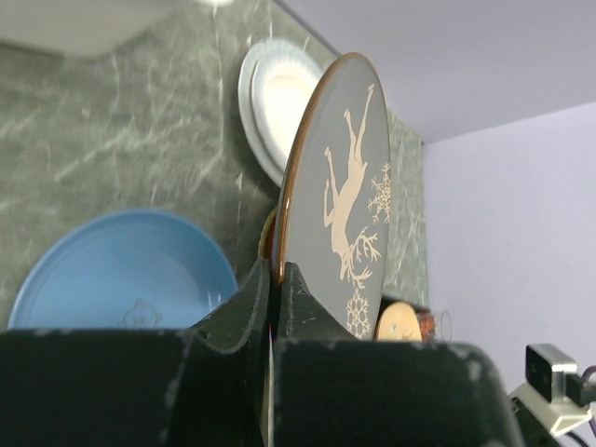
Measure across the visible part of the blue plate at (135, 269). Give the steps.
True size ≈ 16.9 cm
Edge pixels: (33, 269), (230, 269)
Size in pixels = 230 - 33 = 197 px
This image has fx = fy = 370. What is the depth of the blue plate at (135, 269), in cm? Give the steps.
Distance from the camera = focal length * true size / size in pixels = 370 * 16.9 / 197 = 31.7 cm
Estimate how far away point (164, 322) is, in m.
0.343
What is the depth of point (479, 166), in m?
0.885
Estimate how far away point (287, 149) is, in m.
0.481
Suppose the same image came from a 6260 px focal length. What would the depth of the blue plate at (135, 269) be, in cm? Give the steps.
Distance from the camera = focal length * true size / size in pixels = 6260 * 16.9 / 197 = 537.0 cm
